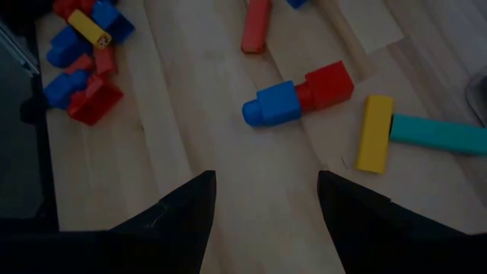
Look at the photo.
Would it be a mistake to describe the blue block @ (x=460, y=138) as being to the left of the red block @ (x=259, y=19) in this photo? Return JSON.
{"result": "yes"}
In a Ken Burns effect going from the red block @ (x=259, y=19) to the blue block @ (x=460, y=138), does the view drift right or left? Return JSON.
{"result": "right"}
